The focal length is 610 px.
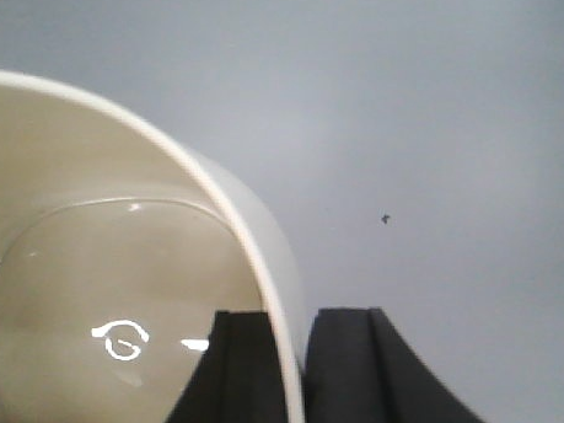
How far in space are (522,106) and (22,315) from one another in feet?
5.08

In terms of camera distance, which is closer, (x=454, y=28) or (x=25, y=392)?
(x=25, y=392)

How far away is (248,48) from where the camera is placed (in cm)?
168.7

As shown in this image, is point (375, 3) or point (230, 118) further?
point (375, 3)

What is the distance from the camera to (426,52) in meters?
1.67

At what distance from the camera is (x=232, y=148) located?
1478 millimetres

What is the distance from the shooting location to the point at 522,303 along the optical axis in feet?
3.98

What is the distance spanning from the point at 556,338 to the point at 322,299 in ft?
1.48

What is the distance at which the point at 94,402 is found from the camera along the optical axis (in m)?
0.17

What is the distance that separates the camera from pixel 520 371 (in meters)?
1.13

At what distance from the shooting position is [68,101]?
118mm

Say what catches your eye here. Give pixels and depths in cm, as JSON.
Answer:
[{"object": "white bin", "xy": [65, 282], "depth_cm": 17.4}]

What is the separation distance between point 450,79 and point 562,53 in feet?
1.08

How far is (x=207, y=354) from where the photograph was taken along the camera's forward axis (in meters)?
0.10

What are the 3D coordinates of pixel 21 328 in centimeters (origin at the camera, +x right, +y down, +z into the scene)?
(-7.2, 3.2, 17.3)

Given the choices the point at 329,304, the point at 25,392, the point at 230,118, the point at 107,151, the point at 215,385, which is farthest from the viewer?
the point at 230,118

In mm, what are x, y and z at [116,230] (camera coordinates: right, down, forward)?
(-46, 5, 172)

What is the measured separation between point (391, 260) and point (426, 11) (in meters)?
0.87
